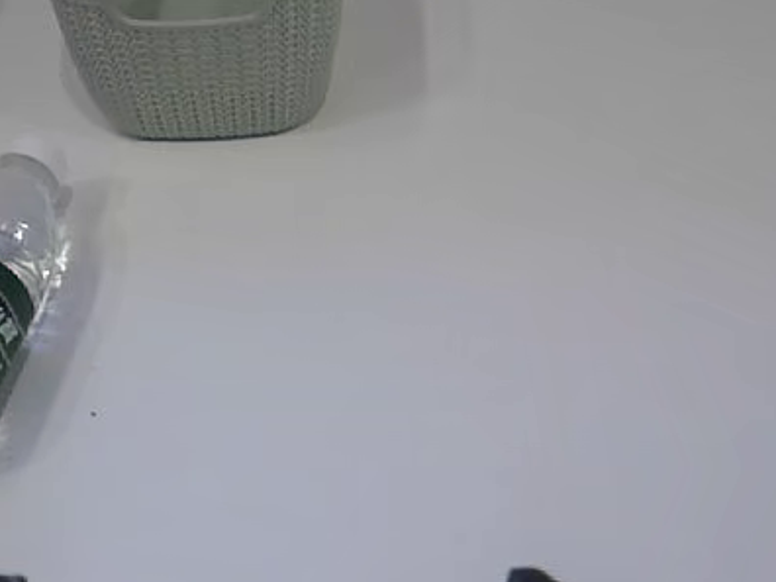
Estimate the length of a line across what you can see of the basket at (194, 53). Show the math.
Real size ~ 13.8 cm
Opposite edges: (67, 52), (334, 52)
Apparent size = 334 - 67 = 267 px
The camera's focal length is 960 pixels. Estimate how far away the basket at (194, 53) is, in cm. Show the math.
Distance from the camera = focal length * real size / apparent size = 960 * 13.8 / 267 = 49.6 cm
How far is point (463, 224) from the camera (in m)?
0.48
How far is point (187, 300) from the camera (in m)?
0.46
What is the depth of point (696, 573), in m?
0.35
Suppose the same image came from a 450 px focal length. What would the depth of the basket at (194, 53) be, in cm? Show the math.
Distance from the camera = focal length * real size / apparent size = 450 * 13.8 / 267 = 23.3 cm
